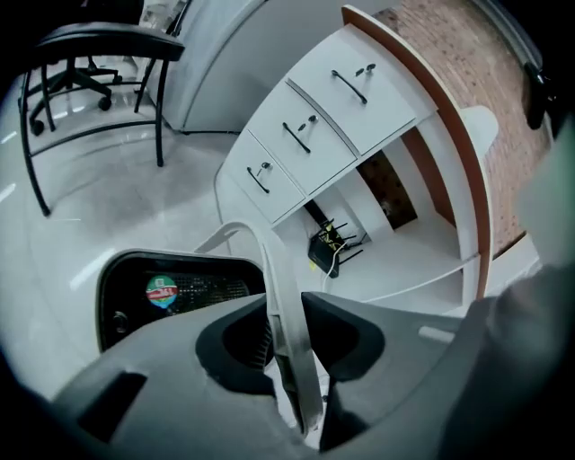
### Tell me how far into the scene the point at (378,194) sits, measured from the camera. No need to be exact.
about 801 millimeters

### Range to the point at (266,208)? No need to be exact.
about 506 millimeters

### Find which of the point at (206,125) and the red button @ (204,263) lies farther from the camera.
I can't find the red button in this picture.

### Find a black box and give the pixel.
(328,248)

